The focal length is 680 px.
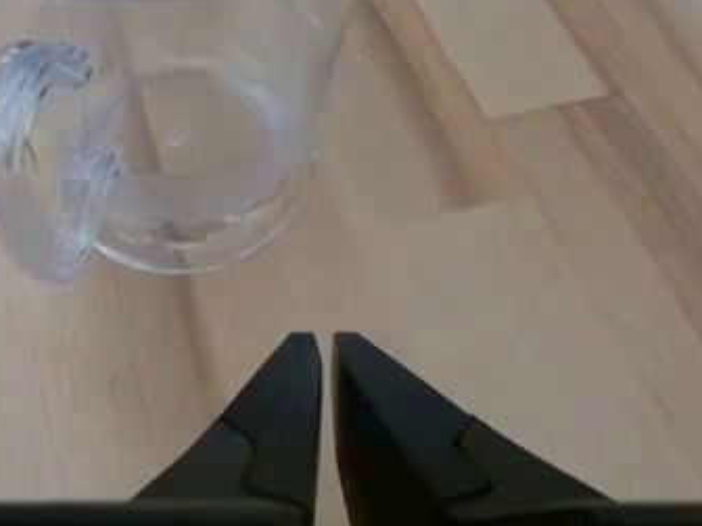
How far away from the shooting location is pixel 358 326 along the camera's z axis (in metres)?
0.160

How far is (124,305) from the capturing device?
15.2 centimetres

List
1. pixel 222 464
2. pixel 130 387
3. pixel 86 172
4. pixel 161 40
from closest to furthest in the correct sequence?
pixel 222 464 → pixel 130 387 → pixel 86 172 → pixel 161 40

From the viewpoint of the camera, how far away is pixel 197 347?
15.1 cm

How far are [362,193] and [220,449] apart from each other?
11.9 centimetres

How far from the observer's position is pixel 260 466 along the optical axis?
0.064 m

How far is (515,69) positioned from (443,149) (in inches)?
1.60

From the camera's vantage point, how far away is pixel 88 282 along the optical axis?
0.154 m

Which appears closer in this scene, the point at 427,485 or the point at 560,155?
the point at 427,485

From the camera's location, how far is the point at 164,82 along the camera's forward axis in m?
0.187

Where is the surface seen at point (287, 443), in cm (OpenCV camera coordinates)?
(-0.7, 1.8, 7.0)

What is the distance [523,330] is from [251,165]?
0.079m

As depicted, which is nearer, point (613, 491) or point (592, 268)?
point (613, 491)

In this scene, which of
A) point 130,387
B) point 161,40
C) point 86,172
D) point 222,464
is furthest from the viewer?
point 161,40

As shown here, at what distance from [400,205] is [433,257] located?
0.66 inches

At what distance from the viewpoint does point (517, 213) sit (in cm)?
18.4

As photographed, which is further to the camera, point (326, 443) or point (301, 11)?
point (301, 11)

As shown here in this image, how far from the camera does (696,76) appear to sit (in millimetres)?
221

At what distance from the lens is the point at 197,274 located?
159mm

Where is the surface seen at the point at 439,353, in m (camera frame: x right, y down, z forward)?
(0.020, 0.021, 0.161)

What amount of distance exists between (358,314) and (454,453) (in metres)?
0.093

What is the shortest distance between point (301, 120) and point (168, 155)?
1.52 inches

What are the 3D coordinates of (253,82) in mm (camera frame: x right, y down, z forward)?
(-28, -52, 192)
